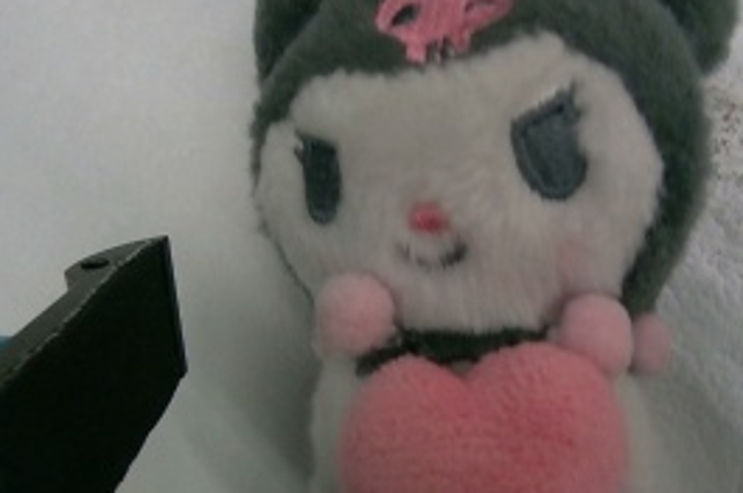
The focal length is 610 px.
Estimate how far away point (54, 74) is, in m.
0.151
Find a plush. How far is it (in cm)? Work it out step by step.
Location: (492, 40)
Opposite edges: (270, 235), (685, 235)
Size in pixels = 685 - 270 = 415 px
True size ≈ 5.2 cm
Distance from the camera = focal length × true size / size in pixels = 610 × 5.2 / 415 = 7.6 cm
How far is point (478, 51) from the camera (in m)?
0.070
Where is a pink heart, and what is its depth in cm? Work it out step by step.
Location: (483, 452)
Opposite edges: (340, 457), (626, 457)
Size in pixels = 626 - 340 = 286 px
True size ≈ 3.0 cm
Distance from the camera = focal length × true size / size in pixels = 610 × 3.0 / 286 = 6.4 cm
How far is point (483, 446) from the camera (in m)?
0.064
